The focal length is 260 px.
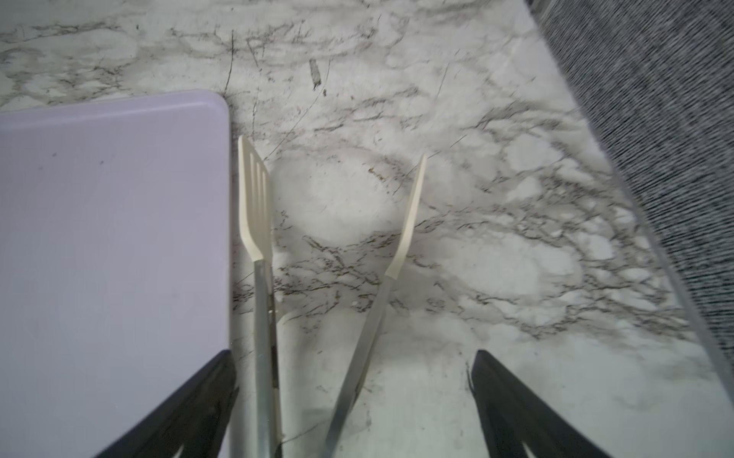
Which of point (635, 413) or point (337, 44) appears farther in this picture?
point (337, 44)

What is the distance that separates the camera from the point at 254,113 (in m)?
0.262

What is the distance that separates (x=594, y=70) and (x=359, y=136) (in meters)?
0.326

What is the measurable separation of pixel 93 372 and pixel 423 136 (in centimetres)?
30.9

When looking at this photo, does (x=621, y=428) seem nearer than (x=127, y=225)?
Yes

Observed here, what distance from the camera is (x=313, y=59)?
0.297m

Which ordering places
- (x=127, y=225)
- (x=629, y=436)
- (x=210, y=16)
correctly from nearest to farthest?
1. (x=629, y=436)
2. (x=127, y=225)
3. (x=210, y=16)

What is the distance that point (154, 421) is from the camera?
61mm

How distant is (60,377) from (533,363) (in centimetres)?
31.9

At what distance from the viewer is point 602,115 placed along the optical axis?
32.1 centimetres

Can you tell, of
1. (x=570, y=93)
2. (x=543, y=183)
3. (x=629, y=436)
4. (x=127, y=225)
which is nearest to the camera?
(x=629, y=436)

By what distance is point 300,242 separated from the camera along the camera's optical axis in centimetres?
21.1

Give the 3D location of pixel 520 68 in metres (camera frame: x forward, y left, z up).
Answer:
(0.301, -0.194, 0.167)

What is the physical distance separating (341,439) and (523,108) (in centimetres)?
32.8

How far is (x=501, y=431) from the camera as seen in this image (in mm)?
80

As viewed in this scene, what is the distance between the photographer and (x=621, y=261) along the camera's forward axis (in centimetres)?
21.3

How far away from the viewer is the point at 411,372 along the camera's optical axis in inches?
6.99

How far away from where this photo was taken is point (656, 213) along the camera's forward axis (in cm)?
27.2

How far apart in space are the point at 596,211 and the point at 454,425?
0.694 feet

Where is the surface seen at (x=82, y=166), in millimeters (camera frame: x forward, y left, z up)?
(228, 243, 45)

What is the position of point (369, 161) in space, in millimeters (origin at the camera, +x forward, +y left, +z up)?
(244, -13, 52)

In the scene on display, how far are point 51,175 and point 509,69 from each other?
46.9 cm

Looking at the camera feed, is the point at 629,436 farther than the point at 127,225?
No
